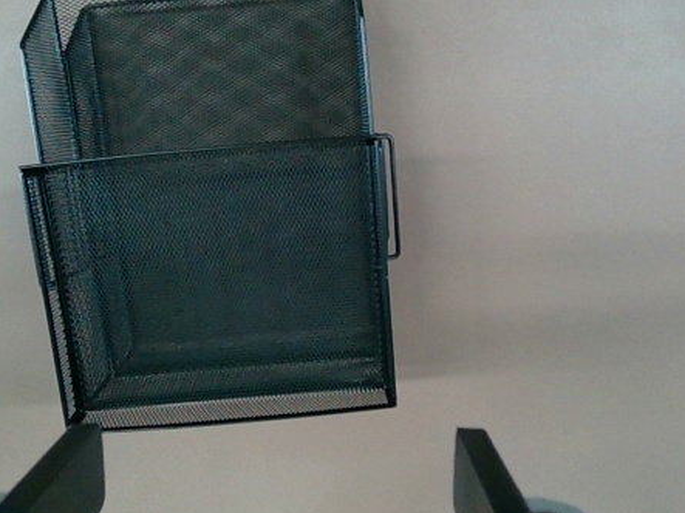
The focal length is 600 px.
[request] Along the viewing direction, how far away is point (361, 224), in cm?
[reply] 56.2 cm
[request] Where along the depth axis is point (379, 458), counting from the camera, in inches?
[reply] 24.6 in
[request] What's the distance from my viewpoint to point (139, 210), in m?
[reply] 0.552 m
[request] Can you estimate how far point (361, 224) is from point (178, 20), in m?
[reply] 0.248 m
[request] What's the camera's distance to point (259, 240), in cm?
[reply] 56.3 cm
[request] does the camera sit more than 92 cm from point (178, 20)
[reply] no
